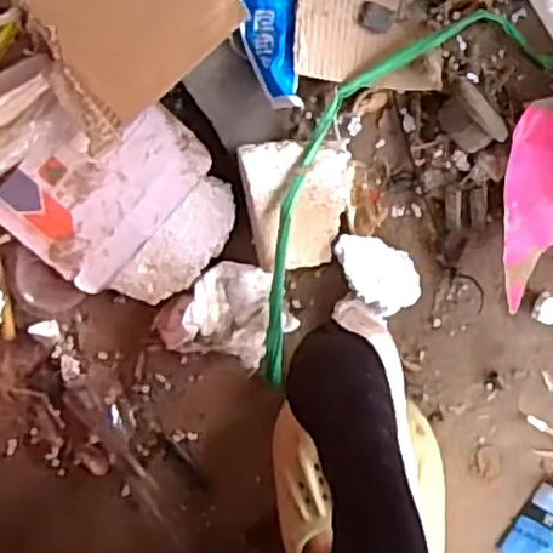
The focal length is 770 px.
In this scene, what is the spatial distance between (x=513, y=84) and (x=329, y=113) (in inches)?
4.62

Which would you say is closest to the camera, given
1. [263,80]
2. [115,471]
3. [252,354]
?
[263,80]

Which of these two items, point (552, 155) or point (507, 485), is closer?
point (552, 155)

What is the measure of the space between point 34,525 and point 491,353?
12.09 inches

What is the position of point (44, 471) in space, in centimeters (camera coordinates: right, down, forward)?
(-14.0, 11.7, 51.4)

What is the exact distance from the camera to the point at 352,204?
18.25 inches

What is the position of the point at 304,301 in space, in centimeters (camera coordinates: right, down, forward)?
(1.9, 1.4, 48.0)

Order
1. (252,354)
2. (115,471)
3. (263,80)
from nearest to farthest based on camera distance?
(263,80), (252,354), (115,471)

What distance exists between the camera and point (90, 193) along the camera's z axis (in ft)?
1.476

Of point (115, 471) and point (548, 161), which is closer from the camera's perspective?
point (548, 161)

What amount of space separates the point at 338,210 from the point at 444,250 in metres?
0.074

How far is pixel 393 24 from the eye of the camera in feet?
1.401

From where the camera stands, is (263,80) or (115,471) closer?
(263,80)

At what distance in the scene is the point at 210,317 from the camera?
1.525ft

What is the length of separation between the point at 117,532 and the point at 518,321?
0.944ft

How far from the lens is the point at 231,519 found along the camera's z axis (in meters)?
0.517

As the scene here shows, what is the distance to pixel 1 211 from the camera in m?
0.460

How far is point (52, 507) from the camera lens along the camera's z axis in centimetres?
52.3

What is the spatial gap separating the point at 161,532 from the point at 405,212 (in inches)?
10.04

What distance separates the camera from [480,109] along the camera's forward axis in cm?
41.3

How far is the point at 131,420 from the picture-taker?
0.499m

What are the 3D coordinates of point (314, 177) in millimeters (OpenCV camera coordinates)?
(22, -57, 434)

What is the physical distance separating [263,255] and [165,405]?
0.119 m
